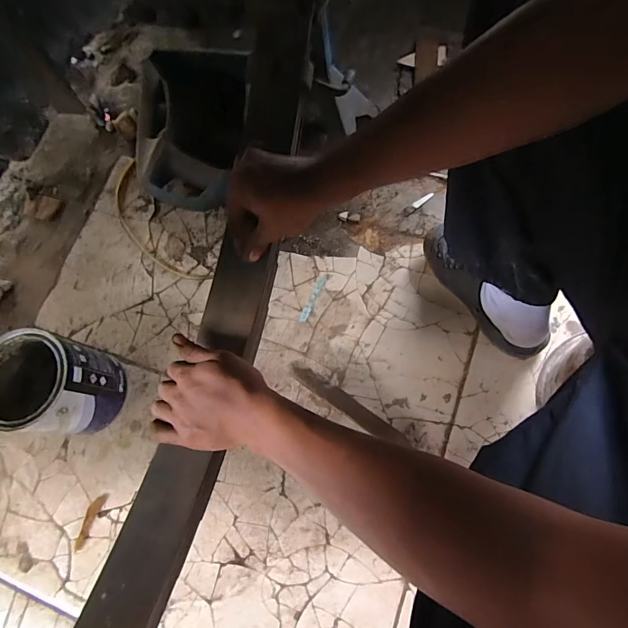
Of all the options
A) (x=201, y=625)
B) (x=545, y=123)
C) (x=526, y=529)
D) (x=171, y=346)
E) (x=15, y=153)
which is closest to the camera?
(x=15, y=153)

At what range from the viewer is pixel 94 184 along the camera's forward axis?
0.83 m

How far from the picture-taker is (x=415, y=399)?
62.1 cm

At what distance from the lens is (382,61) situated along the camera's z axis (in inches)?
34.92

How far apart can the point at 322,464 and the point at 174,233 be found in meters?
0.63

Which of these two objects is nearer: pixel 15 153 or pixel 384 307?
pixel 15 153

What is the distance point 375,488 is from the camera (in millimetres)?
252

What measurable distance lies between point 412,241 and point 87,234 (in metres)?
0.63

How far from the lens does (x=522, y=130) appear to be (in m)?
0.31

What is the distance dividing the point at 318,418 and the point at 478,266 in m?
0.34

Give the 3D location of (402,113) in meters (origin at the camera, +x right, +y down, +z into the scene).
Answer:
(0.073, -0.161, 0.322)

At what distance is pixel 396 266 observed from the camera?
2.344 feet

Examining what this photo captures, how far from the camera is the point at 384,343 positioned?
0.66 metres

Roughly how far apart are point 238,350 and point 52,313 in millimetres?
509

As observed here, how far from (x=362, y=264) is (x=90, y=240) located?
1.754 ft

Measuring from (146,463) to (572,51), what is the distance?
726 mm

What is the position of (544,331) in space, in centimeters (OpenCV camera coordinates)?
(32.8, 2.6, 53.5)

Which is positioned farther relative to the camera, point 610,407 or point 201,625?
point 201,625

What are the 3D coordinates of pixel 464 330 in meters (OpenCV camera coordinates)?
(0.258, 0.031, 0.645)

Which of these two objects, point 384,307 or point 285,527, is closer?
point 285,527

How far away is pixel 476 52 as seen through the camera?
0.29m

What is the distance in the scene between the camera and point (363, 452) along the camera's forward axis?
27.9 cm

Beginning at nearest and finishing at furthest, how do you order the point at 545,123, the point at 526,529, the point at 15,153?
the point at 15,153, the point at 526,529, the point at 545,123
